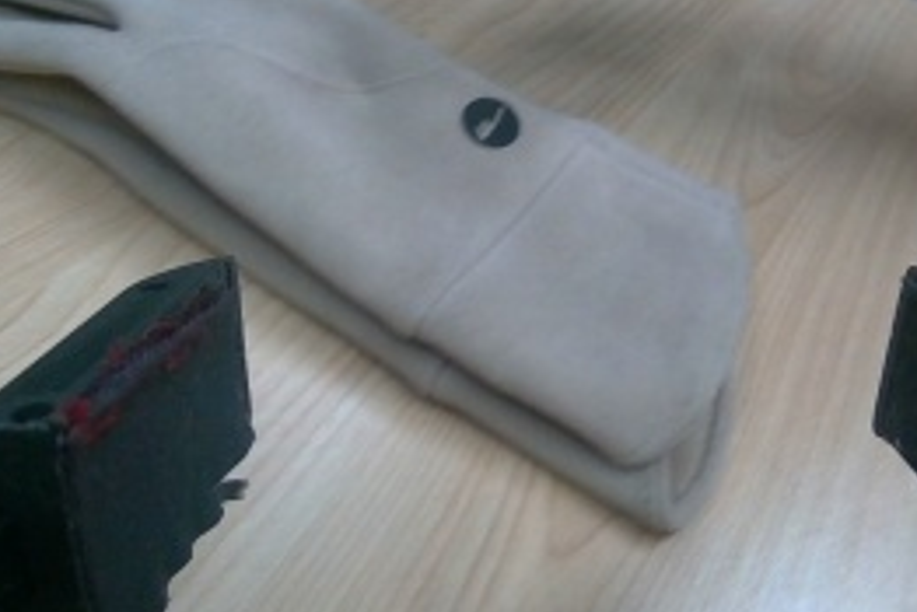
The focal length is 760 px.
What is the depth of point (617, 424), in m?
0.16
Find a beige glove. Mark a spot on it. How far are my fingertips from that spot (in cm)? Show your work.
Where the fingertips would meet: at (558, 327), depth ≈ 11.4 cm
Beige glove: at (533, 260), depth ≈ 17.3 cm
Forward = object depth - fingertip depth = 17.3 - 11.4 = 5.9 cm
Right of the fingertips ≈ -0.1 cm
Down from the fingertips ≈ -1.1 cm
Total distance = sqrt(forward^2 + right^2 + down^2) = sqrt(5.9^2 + (-0.1)^2 + (-1.1)^2) = 6.0 cm
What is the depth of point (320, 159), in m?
0.18
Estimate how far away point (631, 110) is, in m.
0.26
